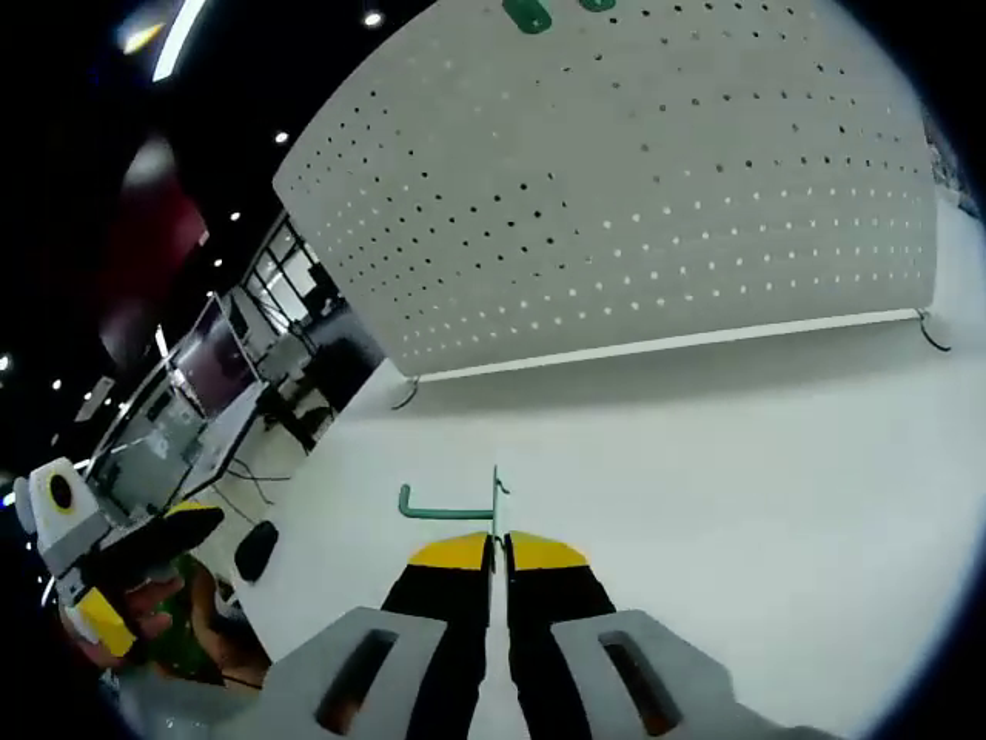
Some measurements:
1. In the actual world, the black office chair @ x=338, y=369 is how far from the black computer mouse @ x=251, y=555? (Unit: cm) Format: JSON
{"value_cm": 229.6}
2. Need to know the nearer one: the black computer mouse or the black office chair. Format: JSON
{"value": "black computer mouse"}
